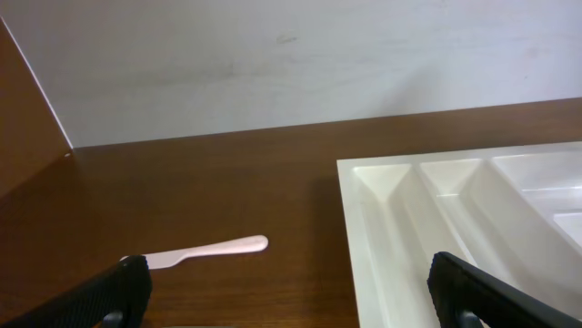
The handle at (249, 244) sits 247 mm from the gripper's fingertips.
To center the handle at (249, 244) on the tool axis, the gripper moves 48 mm left and 154 mm down.
